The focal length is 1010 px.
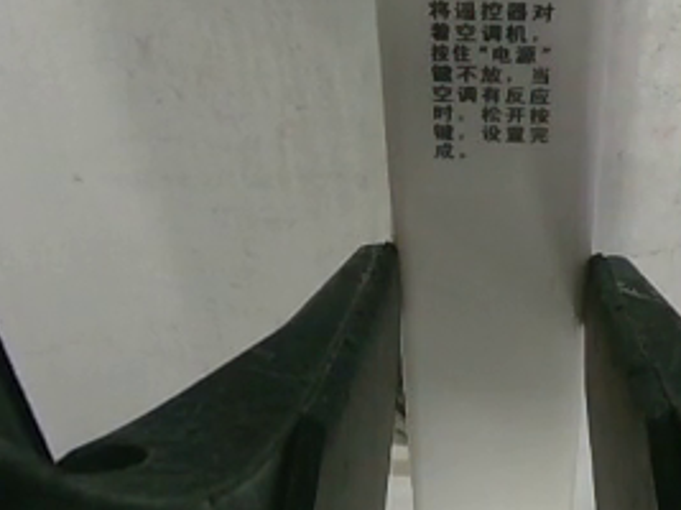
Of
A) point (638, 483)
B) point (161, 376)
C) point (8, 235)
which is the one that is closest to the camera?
point (638, 483)

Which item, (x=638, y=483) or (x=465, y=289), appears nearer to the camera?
(x=638, y=483)

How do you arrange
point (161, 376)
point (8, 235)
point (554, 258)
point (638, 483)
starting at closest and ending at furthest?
point (638, 483) < point (554, 258) < point (8, 235) < point (161, 376)

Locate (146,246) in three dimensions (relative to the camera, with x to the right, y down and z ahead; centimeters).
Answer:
(-3.6, -0.2, 20.2)

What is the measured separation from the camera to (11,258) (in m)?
0.210

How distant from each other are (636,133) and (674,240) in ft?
0.088

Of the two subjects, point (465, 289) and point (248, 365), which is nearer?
point (248, 365)

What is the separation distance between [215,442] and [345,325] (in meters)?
0.033

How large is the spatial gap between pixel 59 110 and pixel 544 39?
3.73 inches

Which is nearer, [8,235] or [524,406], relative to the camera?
[524,406]

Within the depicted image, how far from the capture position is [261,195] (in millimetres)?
189

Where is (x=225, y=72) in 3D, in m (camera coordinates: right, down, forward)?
(-0.019, -0.031, 0.171)

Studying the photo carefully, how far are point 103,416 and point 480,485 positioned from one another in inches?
4.10

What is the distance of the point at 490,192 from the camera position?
137mm

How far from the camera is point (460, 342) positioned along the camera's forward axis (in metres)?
0.155

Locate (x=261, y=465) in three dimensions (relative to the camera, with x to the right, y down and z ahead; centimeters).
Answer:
(-0.5, 1.5, 7.5)

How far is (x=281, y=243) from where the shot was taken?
197mm

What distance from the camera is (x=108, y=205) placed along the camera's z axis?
0.643 ft

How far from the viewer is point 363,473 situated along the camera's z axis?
122mm

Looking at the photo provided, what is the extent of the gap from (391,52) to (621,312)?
43 millimetres

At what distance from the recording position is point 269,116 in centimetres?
17.6

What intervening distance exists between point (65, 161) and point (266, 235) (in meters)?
0.038

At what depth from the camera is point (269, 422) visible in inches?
3.44
